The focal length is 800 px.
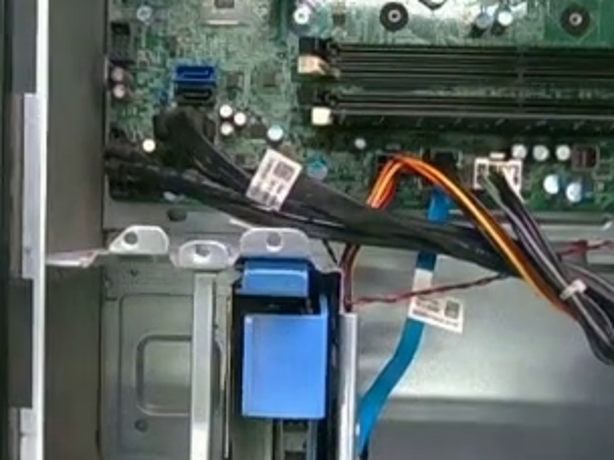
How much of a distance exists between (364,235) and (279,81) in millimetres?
90

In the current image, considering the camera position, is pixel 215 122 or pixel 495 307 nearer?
pixel 215 122

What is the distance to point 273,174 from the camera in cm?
27.0

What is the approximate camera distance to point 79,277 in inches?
12.28

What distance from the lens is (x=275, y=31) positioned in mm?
342

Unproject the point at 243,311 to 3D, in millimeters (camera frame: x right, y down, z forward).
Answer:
(-16, 21, 202)

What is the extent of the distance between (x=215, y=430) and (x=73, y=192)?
0.403 ft

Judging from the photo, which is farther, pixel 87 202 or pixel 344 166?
pixel 344 166

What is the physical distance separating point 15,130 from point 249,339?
76 millimetres

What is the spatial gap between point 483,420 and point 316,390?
0.596ft

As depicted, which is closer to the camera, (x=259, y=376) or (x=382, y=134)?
(x=259, y=376)

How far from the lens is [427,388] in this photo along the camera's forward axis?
0.361 m

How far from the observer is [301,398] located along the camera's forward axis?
0.662ft

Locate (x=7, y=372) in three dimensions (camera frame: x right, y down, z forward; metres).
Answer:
(-0.072, 0.034, 0.188)

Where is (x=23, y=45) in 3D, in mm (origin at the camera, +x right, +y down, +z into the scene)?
(-68, -44, 189)

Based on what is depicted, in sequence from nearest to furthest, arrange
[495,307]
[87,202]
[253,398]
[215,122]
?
[253,398]
[87,202]
[215,122]
[495,307]

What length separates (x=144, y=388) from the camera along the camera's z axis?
354 mm

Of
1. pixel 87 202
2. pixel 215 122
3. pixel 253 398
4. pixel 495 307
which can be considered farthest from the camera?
pixel 495 307

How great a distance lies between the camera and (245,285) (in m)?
0.198

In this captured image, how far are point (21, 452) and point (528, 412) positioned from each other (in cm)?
24.2

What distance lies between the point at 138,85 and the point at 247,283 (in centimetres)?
17.2

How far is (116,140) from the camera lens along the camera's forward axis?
0.334 metres

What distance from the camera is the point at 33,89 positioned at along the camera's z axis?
19.1cm
